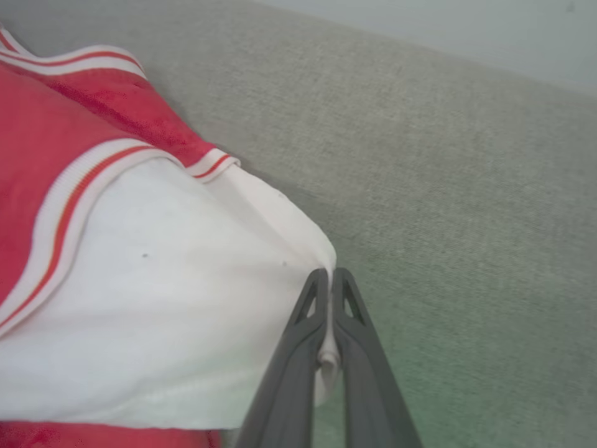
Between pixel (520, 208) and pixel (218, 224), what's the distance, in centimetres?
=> 16.1cm
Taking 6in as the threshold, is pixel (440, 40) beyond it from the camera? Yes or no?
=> yes
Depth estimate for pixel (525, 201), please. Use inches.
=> 6.4in
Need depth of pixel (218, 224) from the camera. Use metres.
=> 0.128m
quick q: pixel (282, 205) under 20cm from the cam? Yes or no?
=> yes
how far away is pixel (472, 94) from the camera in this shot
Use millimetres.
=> 187mm
